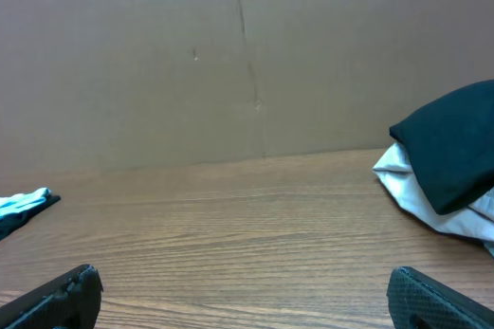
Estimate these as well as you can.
Input: Along the direction of approach, how far does the black cloth seen at 475,134 lie ahead of the tips?
Output: 0.214 meters.
Input: Exercise: find the lateral displacement from the fingertips to the black cloth seen at 475,134.
Output: Right: 0.225 meters.
